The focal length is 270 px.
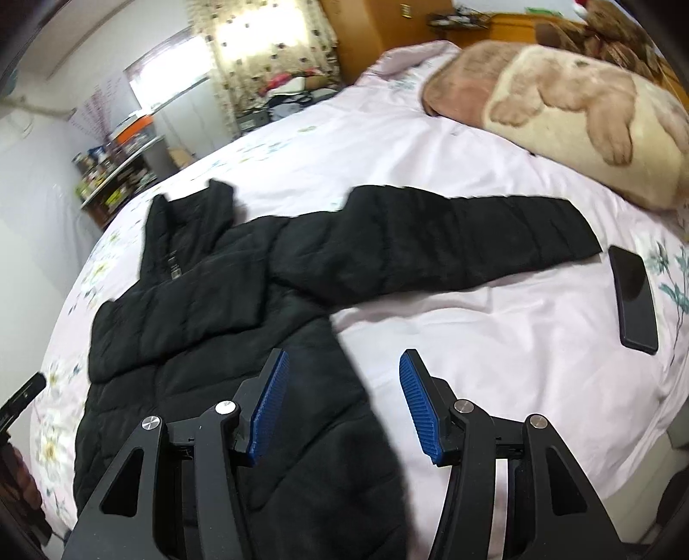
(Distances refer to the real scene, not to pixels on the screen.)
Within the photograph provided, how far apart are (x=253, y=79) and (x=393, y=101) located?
4.268 feet

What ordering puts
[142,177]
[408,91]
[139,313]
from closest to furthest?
1. [139,313]
2. [408,91]
3. [142,177]

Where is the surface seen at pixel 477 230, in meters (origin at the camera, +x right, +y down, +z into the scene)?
(0.150, -0.062, 0.264)

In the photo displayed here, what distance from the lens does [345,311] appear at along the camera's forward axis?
0.875ft

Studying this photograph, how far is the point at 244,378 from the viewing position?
22.3 centimetres

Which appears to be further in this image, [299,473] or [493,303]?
[493,303]

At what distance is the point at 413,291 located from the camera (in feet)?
0.849

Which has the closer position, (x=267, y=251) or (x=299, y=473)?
(x=299, y=473)

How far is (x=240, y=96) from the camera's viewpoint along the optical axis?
4.560 ft

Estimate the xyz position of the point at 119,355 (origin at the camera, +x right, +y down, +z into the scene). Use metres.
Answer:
(-0.333, 0.103, 0.280)

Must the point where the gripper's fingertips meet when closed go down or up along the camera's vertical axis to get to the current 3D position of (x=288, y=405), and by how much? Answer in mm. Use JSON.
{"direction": "down", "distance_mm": 58}

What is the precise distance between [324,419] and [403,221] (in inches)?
7.95

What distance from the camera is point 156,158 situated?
131.9cm

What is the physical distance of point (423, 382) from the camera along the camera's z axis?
8.9cm

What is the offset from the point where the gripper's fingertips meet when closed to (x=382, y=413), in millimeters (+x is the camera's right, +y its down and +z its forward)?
(30, 65, 65)

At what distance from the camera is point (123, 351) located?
0.935ft

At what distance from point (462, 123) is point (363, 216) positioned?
0.453 m

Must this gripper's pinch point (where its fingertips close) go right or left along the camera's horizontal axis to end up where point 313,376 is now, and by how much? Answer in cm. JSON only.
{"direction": "left", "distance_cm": 2.5}

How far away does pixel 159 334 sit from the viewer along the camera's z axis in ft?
0.950

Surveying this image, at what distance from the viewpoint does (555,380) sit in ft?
0.517

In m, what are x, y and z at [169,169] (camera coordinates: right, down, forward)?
(-1.233, -0.827, 1.445)

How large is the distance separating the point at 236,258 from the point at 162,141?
1891 mm

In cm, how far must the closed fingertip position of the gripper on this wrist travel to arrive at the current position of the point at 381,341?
11.5

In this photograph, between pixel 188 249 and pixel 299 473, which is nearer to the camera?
pixel 299 473

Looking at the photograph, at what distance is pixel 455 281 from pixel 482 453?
0.209 meters

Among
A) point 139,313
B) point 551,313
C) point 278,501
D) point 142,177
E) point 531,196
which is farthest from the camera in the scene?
point 142,177

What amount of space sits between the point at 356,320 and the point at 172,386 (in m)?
0.220
